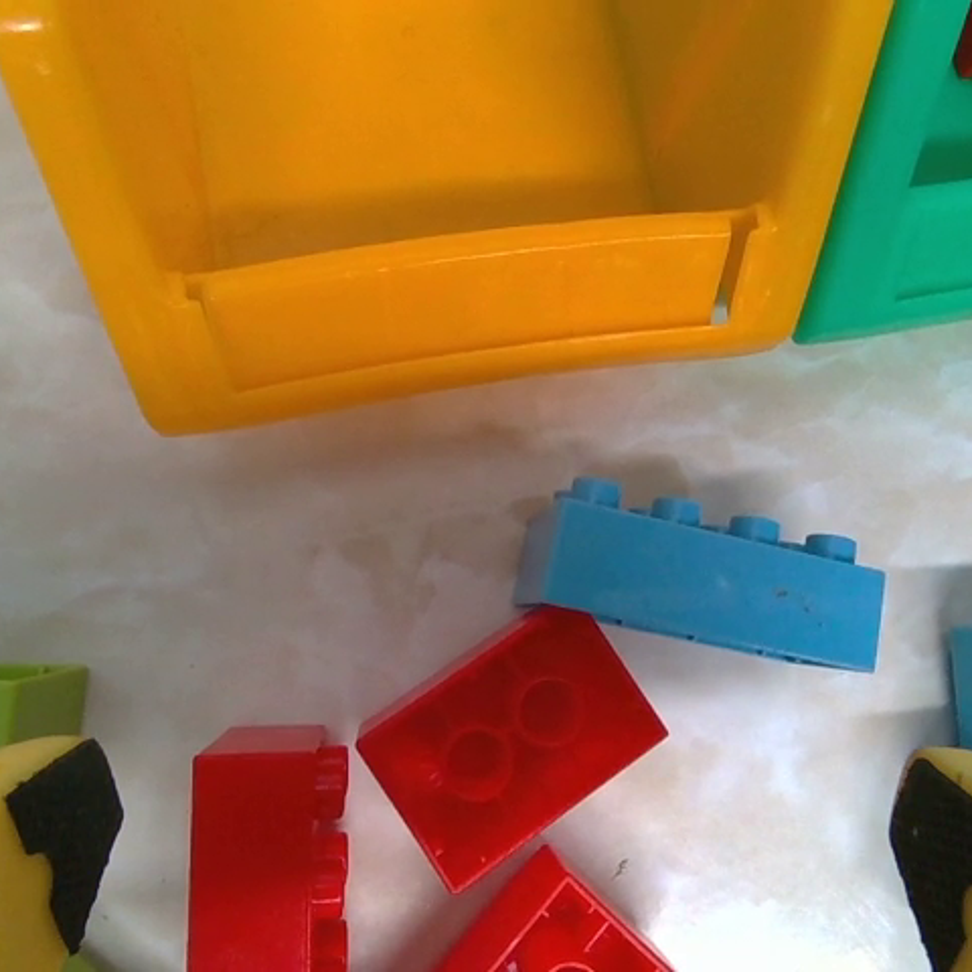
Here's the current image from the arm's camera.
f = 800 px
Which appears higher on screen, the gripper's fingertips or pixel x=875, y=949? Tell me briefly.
In the picture, the gripper's fingertips appear higher than pixel x=875, y=949.
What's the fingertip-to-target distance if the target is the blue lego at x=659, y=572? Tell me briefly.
Distance from the claw tips to the blue lego at x=659, y=572 is estimated at 2.3 inches.
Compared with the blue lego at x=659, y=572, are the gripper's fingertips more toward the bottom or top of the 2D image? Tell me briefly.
The gripper's fingertips are closer to the bottom edge than the blue lego at x=659, y=572.
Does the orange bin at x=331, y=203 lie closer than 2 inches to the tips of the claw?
No.
